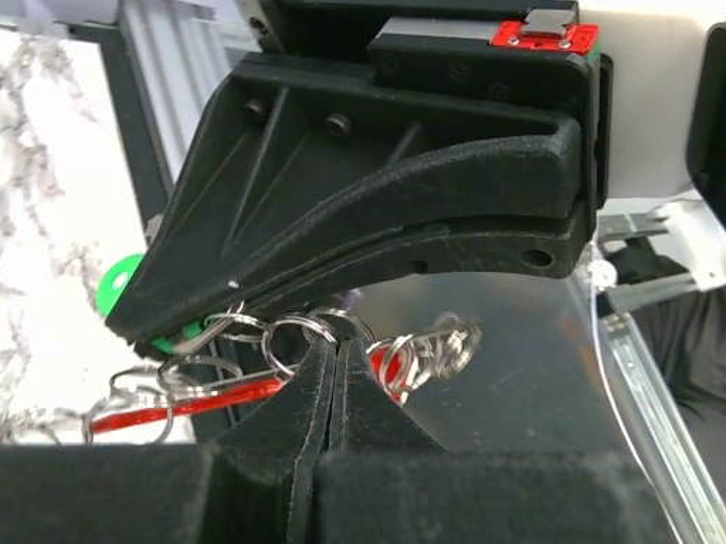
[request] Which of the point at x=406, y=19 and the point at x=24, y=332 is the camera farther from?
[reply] point at x=24, y=332
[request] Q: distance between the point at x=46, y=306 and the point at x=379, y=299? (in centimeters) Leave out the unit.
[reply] 28.3
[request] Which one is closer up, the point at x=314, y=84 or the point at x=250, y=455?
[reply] point at x=250, y=455
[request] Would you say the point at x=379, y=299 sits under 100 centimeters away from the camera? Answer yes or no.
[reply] yes
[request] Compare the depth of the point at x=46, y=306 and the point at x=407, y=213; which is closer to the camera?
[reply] point at x=407, y=213
